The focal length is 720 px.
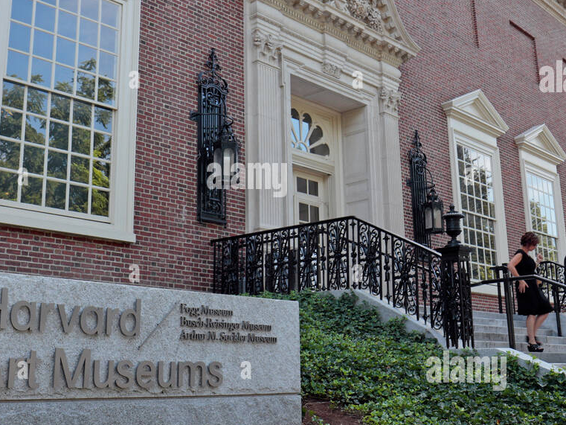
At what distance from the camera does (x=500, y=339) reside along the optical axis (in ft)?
34.9

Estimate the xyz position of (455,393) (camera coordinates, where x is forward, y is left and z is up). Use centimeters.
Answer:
(729, -172, -181)

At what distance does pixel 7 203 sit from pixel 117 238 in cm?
157

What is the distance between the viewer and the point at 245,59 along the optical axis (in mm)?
12465

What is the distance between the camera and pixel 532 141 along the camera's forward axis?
19835 millimetres

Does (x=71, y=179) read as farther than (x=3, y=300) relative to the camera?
Yes

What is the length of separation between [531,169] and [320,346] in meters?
13.5

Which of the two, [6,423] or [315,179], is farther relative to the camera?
[315,179]

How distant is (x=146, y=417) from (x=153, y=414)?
58 mm

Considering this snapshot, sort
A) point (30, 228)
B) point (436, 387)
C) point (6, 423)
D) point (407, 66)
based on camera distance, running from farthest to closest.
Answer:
1. point (407, 66)
2. point (30, 228)
3. point (436, 387)
4. point (6, 423)

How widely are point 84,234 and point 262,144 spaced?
3824 millimetres

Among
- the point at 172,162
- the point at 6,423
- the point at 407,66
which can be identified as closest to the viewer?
the point at 6,423

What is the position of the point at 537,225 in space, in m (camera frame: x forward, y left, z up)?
(19.44, -6.74, -0.35)

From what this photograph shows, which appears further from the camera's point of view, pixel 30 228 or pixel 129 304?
pixel 30 228

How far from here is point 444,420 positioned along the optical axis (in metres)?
6.55

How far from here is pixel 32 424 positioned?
453 cm

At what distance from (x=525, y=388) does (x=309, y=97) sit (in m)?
7.96

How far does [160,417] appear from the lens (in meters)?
5.18

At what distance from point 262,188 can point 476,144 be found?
7.91m

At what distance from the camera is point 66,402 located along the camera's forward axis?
472cm

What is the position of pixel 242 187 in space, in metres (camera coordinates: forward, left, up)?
(11.61, 0.65, 0.41)

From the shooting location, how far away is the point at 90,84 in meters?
9.94

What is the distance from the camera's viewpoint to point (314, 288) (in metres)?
10.5
